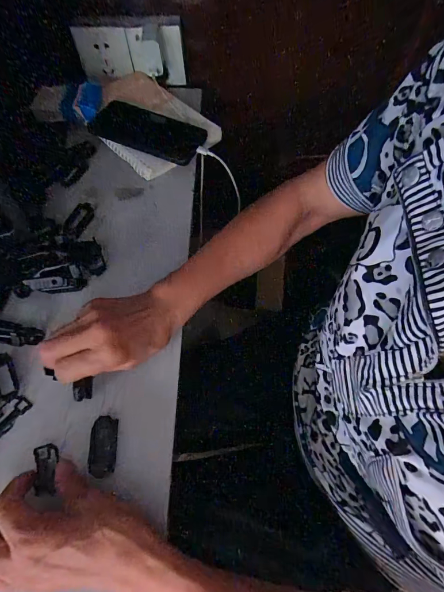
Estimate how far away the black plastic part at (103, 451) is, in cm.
31.2
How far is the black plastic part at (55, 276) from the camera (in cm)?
37.7
